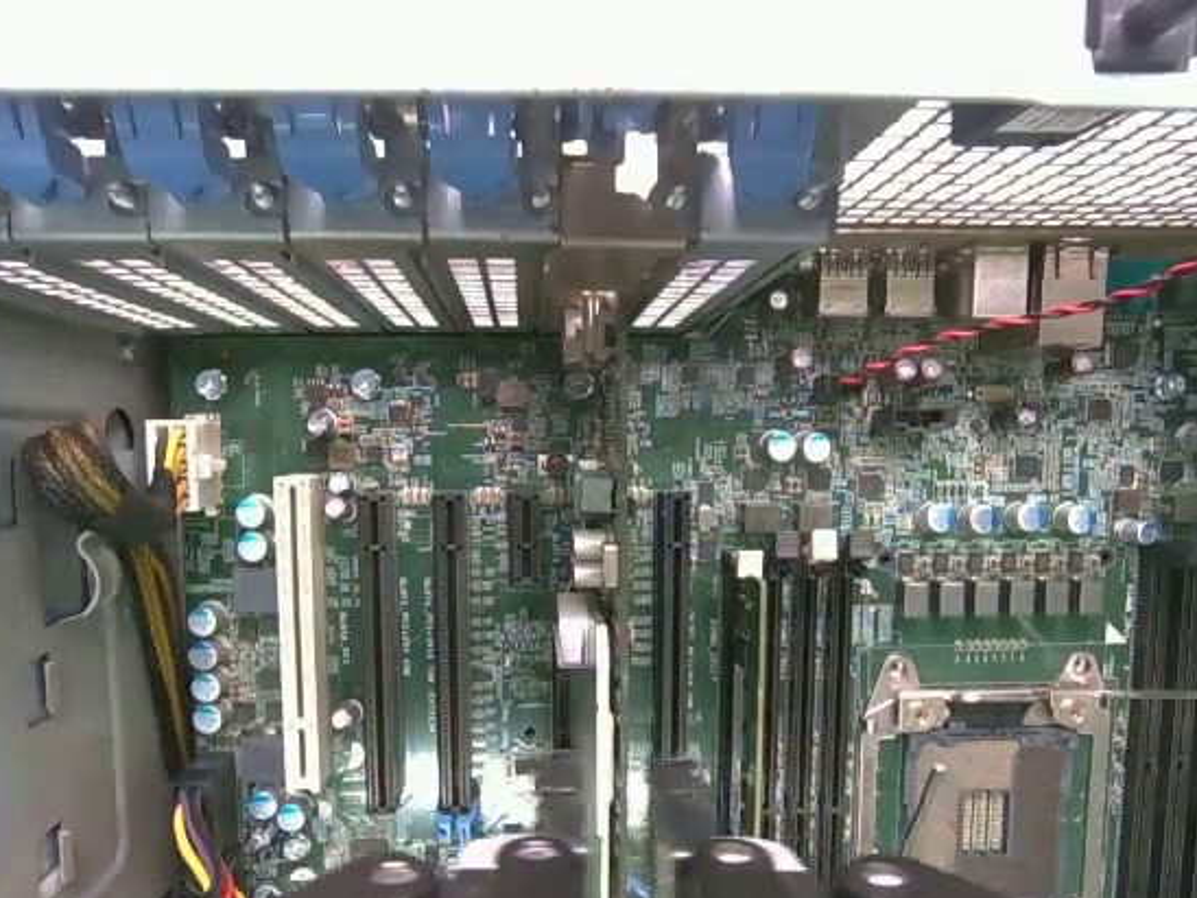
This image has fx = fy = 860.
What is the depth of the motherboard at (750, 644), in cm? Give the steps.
Real size: about 27.5 cm
Edges: (192, 698), (1145, 606)
Size in pixels = sqrt((1145 - 192)^2 + (698 - 606)^2) = 957 px
Distance = focal length * real size / size in pixels = 860 * 27.5 / 957 = 24.7 cm
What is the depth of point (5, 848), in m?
0.170
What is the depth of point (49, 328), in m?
0.183
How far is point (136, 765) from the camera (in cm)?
22.4
